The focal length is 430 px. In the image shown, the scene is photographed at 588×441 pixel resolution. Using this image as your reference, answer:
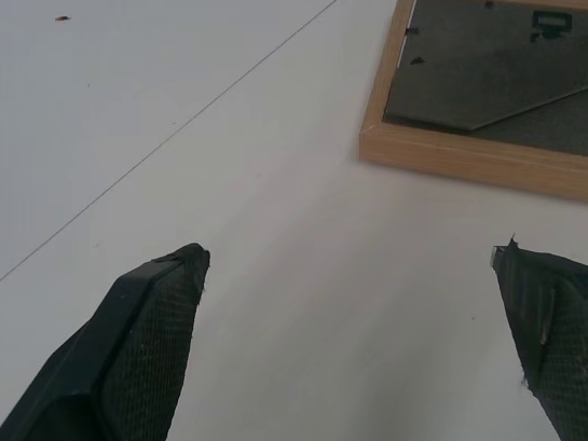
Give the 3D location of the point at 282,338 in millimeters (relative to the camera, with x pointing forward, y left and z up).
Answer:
(182, 5, -50)

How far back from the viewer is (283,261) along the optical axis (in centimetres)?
20.7

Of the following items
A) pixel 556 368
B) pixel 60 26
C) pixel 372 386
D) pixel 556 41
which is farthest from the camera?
pixel 60 26

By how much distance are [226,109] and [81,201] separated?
10.2cm

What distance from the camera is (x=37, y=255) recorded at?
23.7cm

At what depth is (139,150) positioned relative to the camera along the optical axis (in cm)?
26.5

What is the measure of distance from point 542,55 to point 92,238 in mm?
270

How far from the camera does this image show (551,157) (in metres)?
0.198

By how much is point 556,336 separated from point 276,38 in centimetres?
28.0

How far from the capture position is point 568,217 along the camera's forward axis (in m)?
0.204

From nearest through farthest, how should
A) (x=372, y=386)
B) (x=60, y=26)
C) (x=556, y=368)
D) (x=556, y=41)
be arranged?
(x=556, y=368) → (x=372, y=386) → (x=556, y=41) → (x=60, y=26)

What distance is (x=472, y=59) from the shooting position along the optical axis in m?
0.239

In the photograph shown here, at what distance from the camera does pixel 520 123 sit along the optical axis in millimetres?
210

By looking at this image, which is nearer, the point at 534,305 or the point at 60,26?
the point at 534,305

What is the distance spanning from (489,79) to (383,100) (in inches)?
2.36

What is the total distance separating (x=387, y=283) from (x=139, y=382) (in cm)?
14.4

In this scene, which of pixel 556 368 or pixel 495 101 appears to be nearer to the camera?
pixel 556 368

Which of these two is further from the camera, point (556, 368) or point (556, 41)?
point (556, 41)

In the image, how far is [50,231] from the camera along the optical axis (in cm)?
24.3

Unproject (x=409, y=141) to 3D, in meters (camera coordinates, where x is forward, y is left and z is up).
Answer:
(0.213, -0.058, 0.040)

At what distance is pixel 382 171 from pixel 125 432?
0.632 ft

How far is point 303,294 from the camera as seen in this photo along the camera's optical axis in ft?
0.641

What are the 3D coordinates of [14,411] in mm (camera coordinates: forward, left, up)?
(58, 38, -26)
